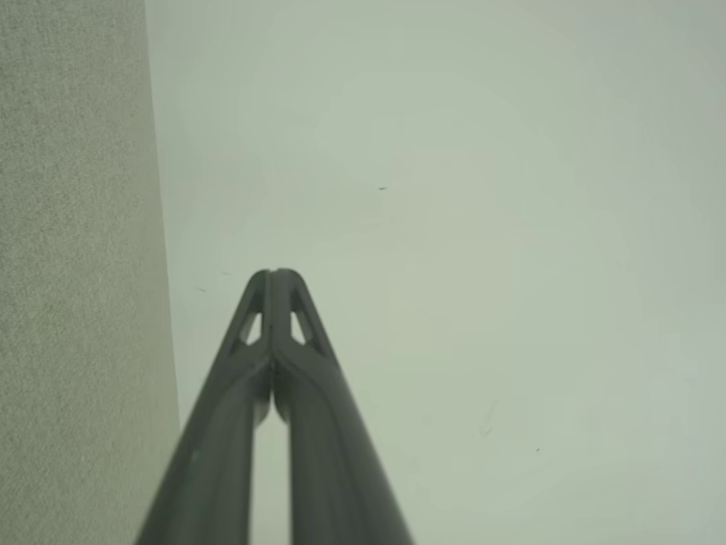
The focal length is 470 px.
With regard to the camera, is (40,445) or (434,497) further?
(434,497)

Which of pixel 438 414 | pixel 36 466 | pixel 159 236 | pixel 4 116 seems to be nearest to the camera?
pixel 4 116

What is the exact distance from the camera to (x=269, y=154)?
56.0 centimetres

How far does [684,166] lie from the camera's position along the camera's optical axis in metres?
0.618

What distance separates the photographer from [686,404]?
2.657 ft

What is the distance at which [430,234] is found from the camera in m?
0.650

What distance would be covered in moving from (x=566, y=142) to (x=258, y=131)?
14.59 inches

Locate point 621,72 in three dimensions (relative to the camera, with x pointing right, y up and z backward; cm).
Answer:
(28.8, 22.5, -56.8)

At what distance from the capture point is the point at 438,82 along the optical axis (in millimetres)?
543

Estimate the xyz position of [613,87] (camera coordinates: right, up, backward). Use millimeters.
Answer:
(281, 211, -575)

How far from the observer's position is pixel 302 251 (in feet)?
2.105

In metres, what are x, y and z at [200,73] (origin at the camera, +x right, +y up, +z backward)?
(-0.183, 0.227, -0.496)

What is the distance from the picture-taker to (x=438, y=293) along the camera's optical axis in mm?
704

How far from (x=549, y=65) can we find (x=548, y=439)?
1.993ft

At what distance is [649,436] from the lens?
0.848 meters

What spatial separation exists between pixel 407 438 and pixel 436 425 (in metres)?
0.057

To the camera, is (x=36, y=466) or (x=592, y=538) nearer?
(x=36, y=466)

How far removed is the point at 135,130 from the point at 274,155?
0.292 m

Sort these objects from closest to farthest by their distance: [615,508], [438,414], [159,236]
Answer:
[159,236] → [438,414] → [615,508]

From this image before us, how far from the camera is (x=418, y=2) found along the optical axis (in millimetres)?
495

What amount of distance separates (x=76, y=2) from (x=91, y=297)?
0.486ft

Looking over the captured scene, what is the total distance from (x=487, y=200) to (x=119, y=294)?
484 millimetres

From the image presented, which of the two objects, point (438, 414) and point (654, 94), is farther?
point (438, 414)
